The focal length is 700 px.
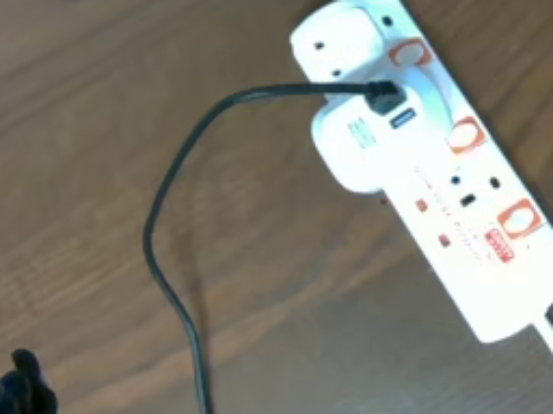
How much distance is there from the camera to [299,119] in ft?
1.384

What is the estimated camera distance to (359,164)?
35.3 centimetres

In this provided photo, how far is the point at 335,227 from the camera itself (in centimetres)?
41.2

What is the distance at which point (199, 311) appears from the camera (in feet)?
1.421

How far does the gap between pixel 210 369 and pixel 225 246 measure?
7.2 cm

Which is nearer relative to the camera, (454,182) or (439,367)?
(454,182)

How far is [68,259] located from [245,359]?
12.8 cm

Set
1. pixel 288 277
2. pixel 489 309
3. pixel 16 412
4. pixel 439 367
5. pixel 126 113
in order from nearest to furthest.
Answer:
pixel 16 412, pixel 489 309, pixel 439 367, pixel 288 277, pixel 126 113

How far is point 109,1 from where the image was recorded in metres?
0.461

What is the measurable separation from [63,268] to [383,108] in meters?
0.231

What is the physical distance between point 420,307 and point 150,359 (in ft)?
0.539

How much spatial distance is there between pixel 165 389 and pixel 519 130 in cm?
25.7

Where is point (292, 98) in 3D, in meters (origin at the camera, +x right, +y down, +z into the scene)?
(0.011, -0.066, 0.424)

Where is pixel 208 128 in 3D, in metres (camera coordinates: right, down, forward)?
(-0.040, -0.049, 0.438)

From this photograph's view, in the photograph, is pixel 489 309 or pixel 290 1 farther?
pixel 290 1

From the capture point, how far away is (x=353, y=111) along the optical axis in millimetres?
351

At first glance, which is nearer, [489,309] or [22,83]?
[489,309]

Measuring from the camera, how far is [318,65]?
0.389 meters

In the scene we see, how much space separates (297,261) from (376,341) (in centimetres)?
6.5

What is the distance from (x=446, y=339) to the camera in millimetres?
391

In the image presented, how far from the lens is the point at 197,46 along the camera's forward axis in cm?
44.3

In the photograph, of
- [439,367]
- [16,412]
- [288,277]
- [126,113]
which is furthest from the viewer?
[126,113]

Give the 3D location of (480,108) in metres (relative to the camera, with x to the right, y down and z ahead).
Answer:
(0.118, -0.057, 0.391)
